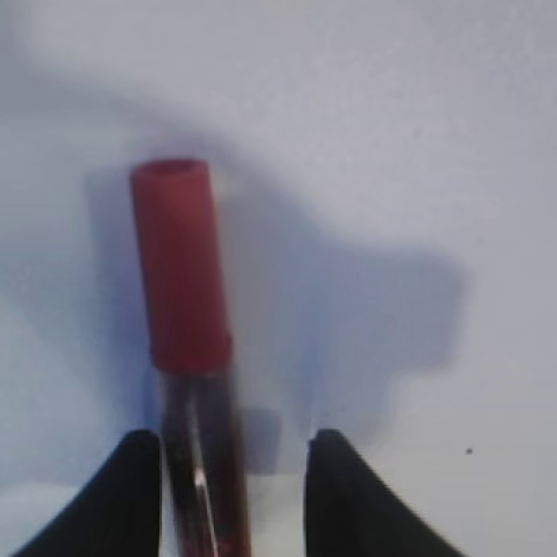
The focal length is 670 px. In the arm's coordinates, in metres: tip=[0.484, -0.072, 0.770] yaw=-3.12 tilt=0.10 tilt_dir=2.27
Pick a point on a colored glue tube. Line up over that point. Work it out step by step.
Colored glue tube: at (196, 406)
Where the gripper would land: (235, 478)
Offset right in the image ≈ -0.007 m
Offset up in the image ≈ 0.018 m
Image right, in the arm's axes = (cos(yaw), sin(yaw)) = (cos(-3.12), sin(-3.12)) = (-1.000, -0.022)
Image up, in the arm's axes = (-sin(yaw), cos(yaw)) = (0.022, -1.000)
Move = offset right * image right + offset up * image up = -0.007 * (-1.000, -0.022) + 0.018 * (0.022, -1.000) = (0.007, -0.018) m
Target = tip + move = (0.484, -0.072) + (0.007, -0.018) = (0.491, -0.090) m
Distance to move = sqrt(0.007^2 + (-0.018)^2) = 0.019 m
Already lined up (within 0.02 m)? 0.019 < 0.02, so yes
